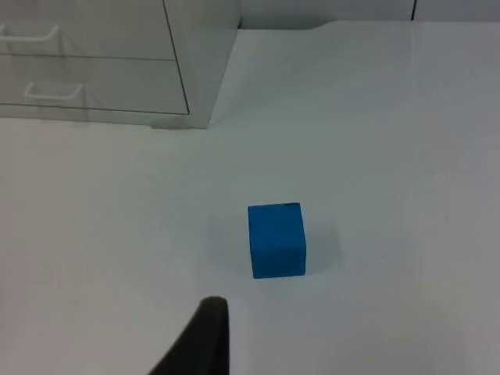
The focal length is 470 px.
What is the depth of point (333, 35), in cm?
69.7
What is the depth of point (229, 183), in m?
0.521
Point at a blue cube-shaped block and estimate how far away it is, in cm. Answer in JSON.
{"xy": [275, 224], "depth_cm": 42.2}
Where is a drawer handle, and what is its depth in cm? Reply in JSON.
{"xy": [37, 41], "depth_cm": 51.5}
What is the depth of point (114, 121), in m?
0.596
